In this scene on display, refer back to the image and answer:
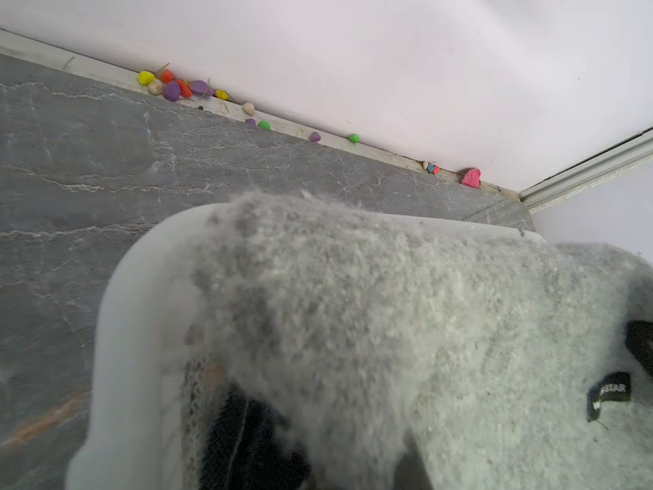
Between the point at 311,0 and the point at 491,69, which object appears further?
the point at 491,69

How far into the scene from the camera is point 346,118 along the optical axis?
0.323 m

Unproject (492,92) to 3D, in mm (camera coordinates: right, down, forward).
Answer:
(184, -157, 313)

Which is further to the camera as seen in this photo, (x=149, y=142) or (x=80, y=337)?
(x=149, y=142)

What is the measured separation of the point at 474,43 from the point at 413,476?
1.016 feet

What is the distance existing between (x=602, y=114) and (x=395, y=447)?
0.523 m

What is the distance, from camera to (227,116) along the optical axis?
26.8 centimetres

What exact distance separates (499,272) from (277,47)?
0.734 feet

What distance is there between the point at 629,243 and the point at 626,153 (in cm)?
14.1

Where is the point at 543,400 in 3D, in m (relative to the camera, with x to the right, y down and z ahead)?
(0.112, 0.075, 0.148)

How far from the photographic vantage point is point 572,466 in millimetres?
160

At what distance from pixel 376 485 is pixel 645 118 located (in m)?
0.610

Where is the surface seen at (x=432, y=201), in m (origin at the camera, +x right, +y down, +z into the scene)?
(0.138, -0.053, 0.379)

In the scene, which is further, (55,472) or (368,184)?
(368,184)

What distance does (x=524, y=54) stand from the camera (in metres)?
0.271

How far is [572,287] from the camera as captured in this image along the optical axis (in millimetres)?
154

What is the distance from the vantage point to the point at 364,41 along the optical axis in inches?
9.51

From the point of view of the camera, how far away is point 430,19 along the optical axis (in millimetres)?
229

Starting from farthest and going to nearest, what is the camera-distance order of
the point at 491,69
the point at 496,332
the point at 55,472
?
the point at 491,69 > the point at 55,472 > the point at 496,332

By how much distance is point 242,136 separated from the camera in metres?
0.254

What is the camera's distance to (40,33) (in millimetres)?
204

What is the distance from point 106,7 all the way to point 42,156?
0.095 m

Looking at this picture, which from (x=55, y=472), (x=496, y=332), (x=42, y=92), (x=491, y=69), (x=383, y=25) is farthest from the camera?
(x=491, y=69)
